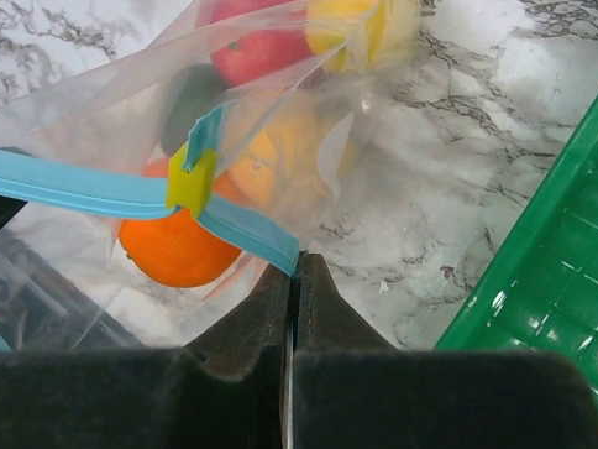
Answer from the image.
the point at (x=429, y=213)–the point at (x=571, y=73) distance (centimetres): 12
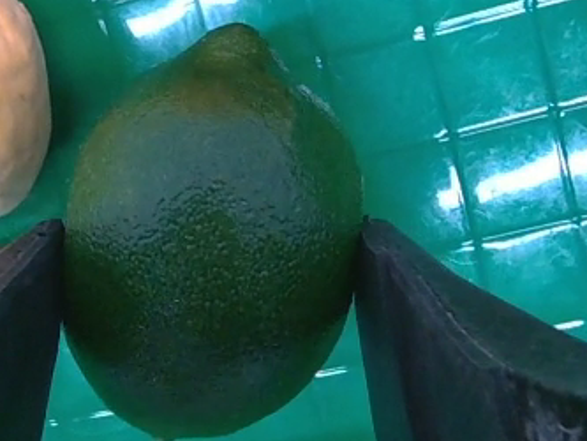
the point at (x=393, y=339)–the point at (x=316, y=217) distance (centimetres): 3
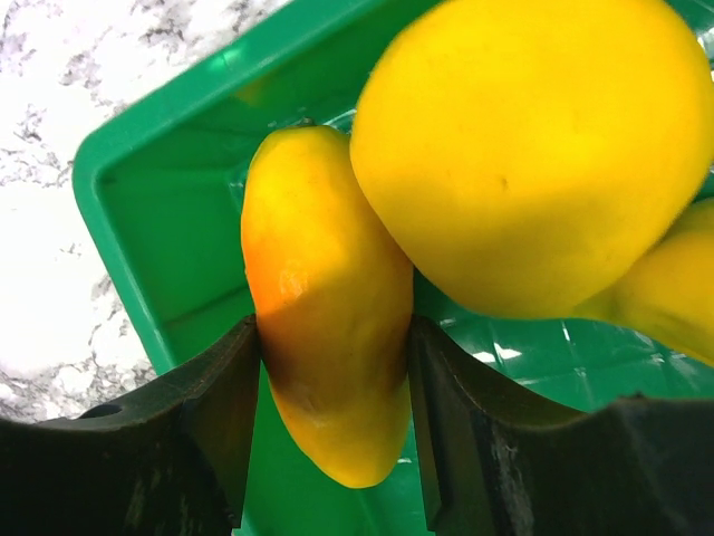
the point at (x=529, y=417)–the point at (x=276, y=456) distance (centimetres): 12
